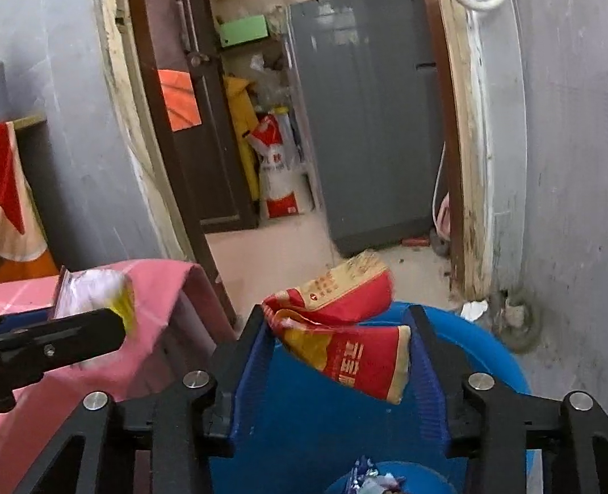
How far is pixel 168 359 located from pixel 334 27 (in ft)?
3.121

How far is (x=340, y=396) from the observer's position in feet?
1.188

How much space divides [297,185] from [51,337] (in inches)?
61.36

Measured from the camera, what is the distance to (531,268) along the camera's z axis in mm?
720

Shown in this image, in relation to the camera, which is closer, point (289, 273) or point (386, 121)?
point (386, 121)

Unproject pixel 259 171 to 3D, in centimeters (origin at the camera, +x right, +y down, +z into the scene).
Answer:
(-21.3, -35.4, 162.2)

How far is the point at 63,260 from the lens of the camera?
2.537ft

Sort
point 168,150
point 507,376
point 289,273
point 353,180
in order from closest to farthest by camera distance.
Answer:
point 507,376 → point 168,150 → point 353,180 → point 289,273

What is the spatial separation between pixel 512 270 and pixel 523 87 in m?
0.460

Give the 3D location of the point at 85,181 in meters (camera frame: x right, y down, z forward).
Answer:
(-0.511, -0.139, 0.686)

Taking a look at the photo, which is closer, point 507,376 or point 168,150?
point 507,376

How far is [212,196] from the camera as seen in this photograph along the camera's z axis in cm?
157.9

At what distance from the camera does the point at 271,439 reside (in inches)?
12.86

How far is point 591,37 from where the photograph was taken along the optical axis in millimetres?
322

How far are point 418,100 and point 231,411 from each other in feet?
3.540

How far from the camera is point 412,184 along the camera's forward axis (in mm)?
1090

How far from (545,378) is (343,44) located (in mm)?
1018

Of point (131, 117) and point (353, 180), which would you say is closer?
point (131, 117)

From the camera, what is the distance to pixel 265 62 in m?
1.444

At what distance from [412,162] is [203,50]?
0.990 meters

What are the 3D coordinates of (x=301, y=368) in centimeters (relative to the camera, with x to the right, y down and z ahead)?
(-0.4, 12.3, 34.1)

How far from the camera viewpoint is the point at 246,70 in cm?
149.9

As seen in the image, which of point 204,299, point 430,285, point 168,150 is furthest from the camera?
point 430,285
